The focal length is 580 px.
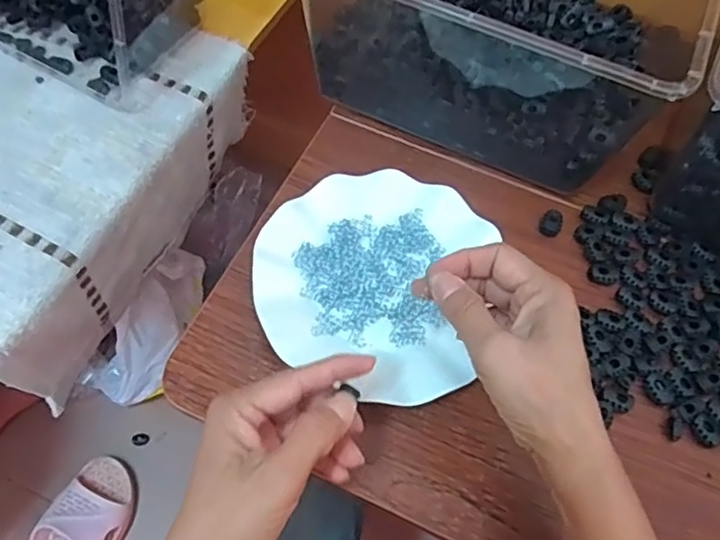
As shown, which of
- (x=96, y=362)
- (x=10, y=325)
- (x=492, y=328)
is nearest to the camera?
(x=492, y=328)

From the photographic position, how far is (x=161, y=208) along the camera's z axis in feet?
1.808

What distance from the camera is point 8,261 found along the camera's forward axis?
449 millimetres

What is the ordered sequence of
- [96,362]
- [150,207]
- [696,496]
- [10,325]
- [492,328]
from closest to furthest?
[492,328]
[696,496]
[10,325]
[150,207]
[96,362]

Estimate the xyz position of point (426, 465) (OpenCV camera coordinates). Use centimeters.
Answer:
(4.4, 13.0, 38.5)

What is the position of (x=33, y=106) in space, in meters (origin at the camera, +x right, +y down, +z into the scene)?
(-0.294, -0.147, 0.518)

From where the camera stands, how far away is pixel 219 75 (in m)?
0.567

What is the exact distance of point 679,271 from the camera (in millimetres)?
455

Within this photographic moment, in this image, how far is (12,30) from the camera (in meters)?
0.554

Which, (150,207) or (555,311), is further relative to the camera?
(150,207)

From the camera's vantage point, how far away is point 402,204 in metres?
0.455

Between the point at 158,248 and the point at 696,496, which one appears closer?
the point at 696,496

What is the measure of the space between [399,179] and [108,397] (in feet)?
2.049

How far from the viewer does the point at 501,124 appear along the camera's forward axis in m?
0.469

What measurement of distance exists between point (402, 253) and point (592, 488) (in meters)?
0.215

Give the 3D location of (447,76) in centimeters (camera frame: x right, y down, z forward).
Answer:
(6.8, -15.1, 45.0)

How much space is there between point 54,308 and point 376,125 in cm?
30.8

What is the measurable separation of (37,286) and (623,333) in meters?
0.439

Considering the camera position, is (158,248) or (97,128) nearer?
(97,128)

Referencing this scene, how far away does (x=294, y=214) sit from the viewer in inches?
17.22

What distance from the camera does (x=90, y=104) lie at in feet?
1.737

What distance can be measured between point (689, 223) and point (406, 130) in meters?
0.246

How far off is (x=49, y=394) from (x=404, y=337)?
31.6 centimetres
